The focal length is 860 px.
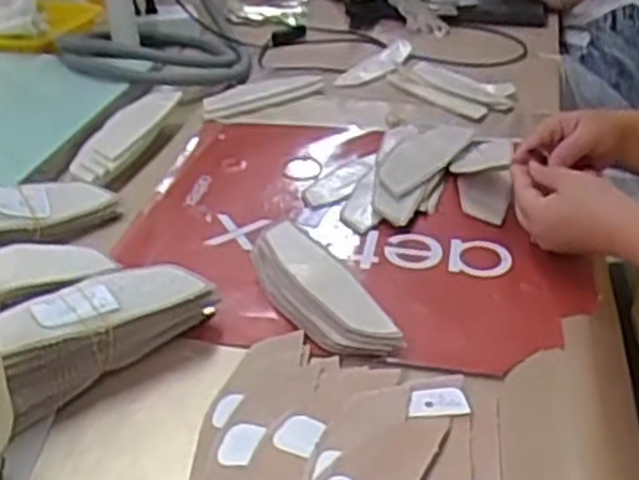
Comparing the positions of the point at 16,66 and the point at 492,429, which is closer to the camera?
the point at 492,429

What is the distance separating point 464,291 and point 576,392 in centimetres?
13.5

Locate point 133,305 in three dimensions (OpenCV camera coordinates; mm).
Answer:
(-131, 46, 605)

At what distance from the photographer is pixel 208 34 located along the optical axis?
1.274 m

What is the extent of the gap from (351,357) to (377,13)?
2.948 feet

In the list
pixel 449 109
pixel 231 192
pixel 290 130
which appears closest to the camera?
pixel 231 192

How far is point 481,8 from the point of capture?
133.7cm

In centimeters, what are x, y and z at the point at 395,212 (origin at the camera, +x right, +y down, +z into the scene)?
(7.0, -2.5, 79.3)

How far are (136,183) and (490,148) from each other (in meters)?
0.374

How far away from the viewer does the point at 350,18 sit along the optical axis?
138.8cm

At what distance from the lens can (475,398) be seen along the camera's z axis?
1.917ft

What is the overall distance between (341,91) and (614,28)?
0.493 m

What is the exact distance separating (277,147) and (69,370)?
407mm

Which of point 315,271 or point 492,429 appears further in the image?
point 315,271

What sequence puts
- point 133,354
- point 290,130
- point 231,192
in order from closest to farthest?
point 133,354 → point 231,192 → point 290,130

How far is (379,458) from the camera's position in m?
0.522

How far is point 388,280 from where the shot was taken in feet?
2.336

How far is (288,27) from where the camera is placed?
1372 mm

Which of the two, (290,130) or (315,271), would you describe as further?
(290,130)

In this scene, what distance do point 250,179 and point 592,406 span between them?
41.0 centimetres

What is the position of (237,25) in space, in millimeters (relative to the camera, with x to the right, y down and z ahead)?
(-129, -338, 1352)

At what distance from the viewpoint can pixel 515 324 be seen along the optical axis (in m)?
0.663

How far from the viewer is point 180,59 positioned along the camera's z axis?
109.3 centimetres
